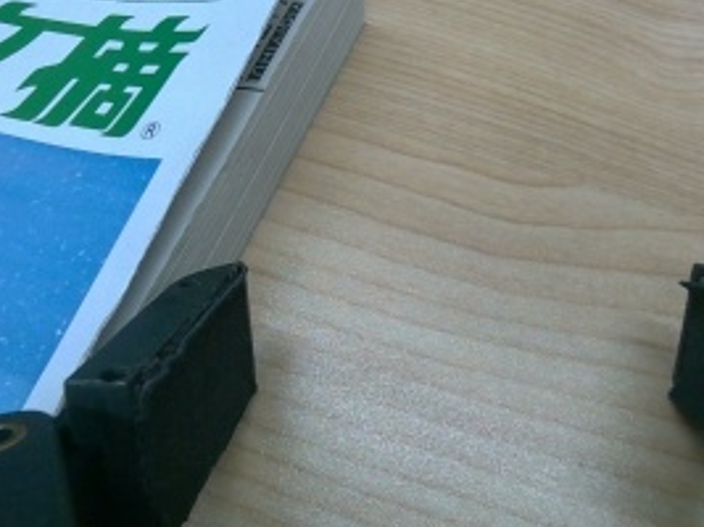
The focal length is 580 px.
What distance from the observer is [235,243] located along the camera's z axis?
0.378 ft

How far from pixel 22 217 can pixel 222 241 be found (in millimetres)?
32

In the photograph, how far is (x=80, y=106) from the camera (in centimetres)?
11.3

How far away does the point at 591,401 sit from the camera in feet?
0.319

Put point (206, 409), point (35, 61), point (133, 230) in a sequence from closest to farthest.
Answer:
point (206, 409), point (133, 230), point (35, 61)

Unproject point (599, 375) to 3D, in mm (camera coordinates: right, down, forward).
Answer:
(45, 20, 99)

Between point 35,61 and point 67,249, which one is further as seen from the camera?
point 35,61

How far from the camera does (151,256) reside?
9.6cm

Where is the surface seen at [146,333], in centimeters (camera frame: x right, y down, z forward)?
(-2.4, 0.8, 7.0)

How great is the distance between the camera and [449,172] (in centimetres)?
12.4

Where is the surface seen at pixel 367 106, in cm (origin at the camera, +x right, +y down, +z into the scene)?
(0.4, -3.7, 13.5)

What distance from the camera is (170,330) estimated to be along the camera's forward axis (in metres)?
0.070

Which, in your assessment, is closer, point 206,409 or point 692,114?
point 206,409

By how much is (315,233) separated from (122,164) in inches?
1.47

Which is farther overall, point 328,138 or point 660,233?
point 328,138

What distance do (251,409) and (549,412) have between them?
52 millimetres

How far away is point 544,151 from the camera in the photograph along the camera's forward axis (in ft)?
0.406

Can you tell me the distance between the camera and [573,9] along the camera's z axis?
0.475 ft

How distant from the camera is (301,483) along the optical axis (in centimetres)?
9.7

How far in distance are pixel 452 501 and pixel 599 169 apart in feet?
0.248

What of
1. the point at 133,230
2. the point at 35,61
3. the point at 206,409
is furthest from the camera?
the point at 35,61

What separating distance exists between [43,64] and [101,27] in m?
0.014

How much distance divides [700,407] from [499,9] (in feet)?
0.366
